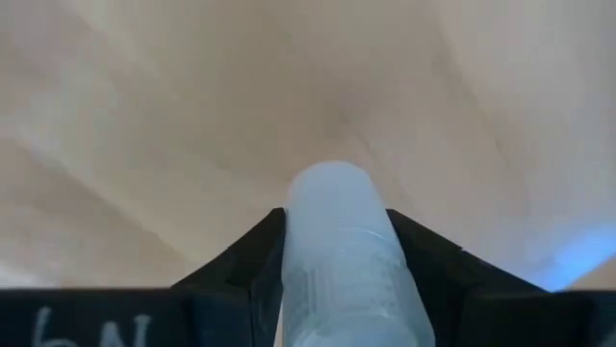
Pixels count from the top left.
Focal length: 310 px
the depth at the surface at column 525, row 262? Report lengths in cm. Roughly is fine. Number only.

18

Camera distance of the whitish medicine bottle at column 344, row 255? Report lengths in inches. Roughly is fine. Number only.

3

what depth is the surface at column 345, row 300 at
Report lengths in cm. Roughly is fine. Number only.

7

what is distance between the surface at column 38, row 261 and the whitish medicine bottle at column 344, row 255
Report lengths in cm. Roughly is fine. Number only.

13

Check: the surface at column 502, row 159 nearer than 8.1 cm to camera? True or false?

false

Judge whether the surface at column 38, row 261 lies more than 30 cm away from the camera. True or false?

false

